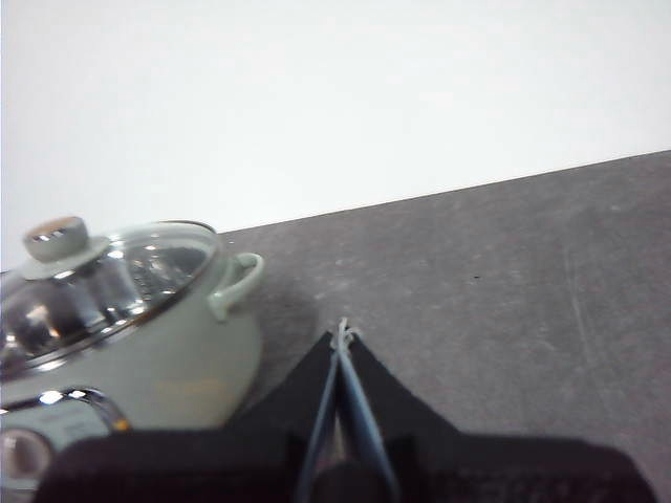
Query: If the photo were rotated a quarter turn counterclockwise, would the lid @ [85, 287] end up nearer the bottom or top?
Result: bottom
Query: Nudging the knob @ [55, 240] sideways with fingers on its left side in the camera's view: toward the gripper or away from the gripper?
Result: toward the gripper
